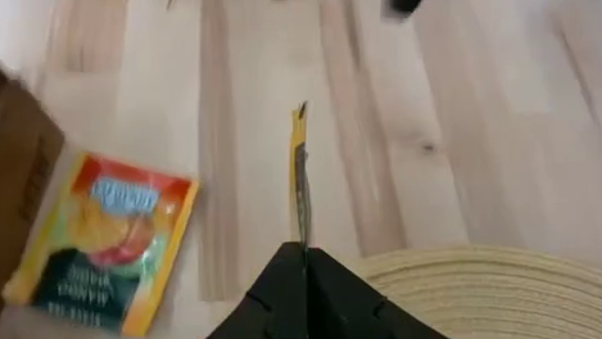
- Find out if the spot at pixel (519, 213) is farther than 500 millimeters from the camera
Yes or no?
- no
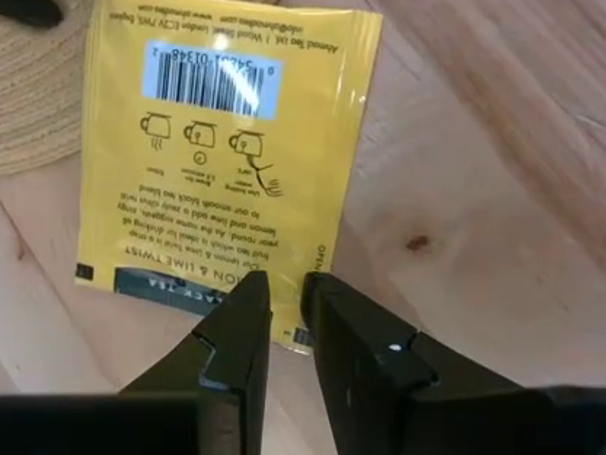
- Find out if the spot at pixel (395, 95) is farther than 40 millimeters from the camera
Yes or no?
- yes
